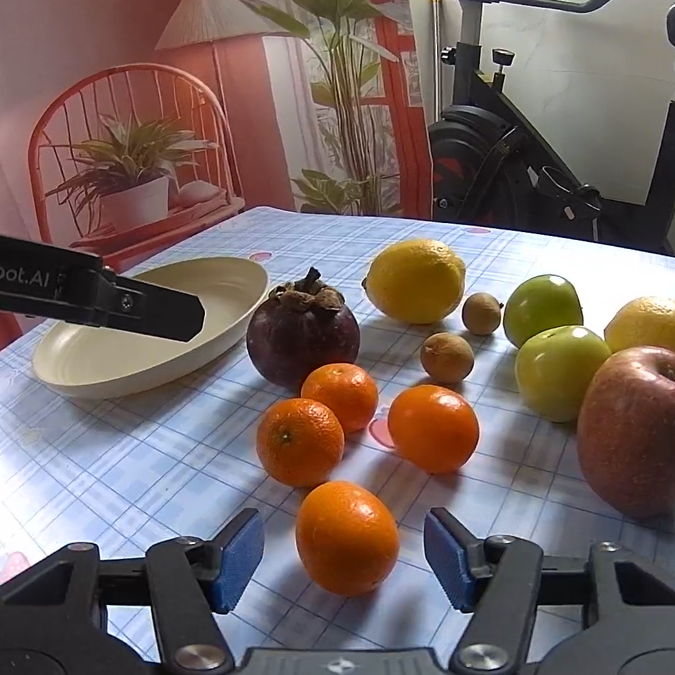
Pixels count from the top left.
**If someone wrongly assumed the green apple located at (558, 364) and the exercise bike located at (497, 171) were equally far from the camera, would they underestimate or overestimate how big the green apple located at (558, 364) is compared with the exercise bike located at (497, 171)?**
overestimate

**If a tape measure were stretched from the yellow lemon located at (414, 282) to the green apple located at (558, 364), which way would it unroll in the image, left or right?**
right

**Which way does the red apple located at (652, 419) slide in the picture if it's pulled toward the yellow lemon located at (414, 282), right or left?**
left

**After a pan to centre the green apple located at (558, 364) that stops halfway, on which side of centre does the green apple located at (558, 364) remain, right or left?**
right

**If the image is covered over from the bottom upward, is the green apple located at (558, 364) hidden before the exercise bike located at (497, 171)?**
yes

